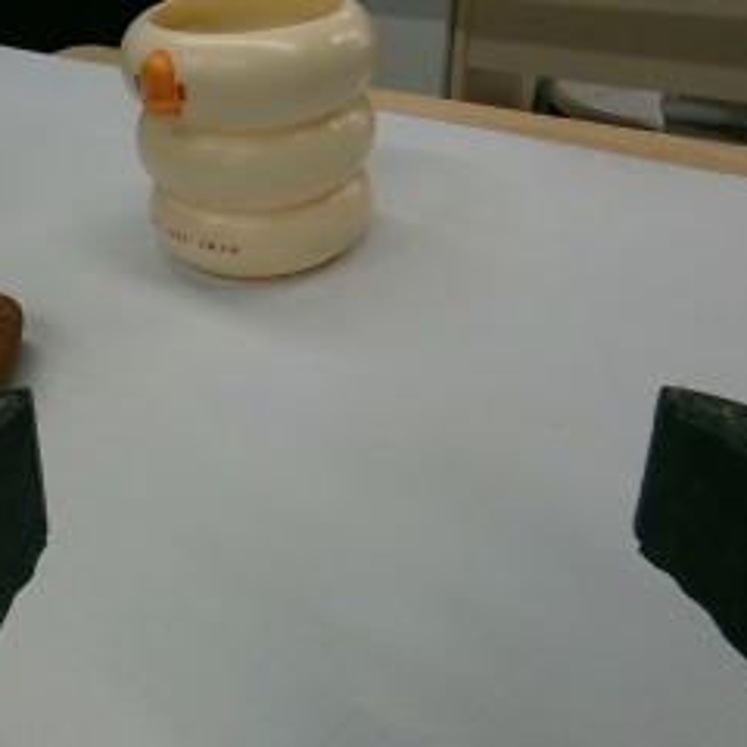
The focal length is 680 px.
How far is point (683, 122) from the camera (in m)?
1.708
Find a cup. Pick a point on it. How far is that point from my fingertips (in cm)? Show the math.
Where the fingertips would meet: at (334, 424), depth ≈ 11.2 cm
Cup: at (247, 70), depth ≈ 23.6 cm
Ahead = object depth − fingertip depth = 23.6 − 11.2 = 12.4 cm
Right of the fingertips ≈ -2.0 cm
Down from the fingertips ≈ -11.5 cm
Distance = √(ahead² + right² + down²) = √(12.4² + (-2.0)² + (-11.5)²) = 17.0 cm
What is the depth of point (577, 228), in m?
0.314
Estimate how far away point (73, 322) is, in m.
0.283
